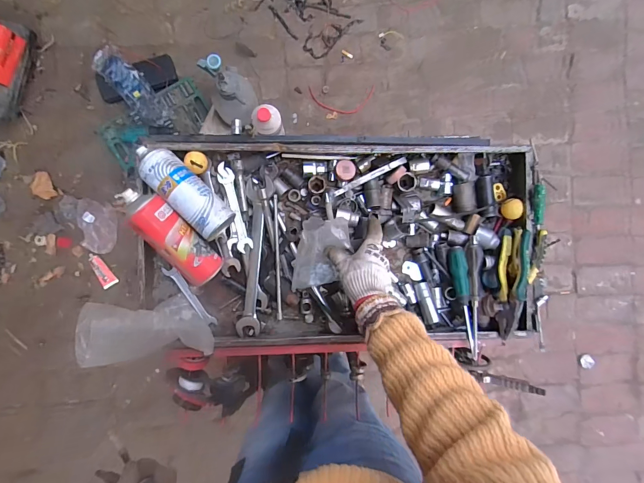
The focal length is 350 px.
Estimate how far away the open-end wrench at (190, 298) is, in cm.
63.8
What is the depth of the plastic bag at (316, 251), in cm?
59.7
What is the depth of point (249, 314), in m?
0.61
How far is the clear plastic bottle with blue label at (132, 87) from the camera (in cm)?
126.3
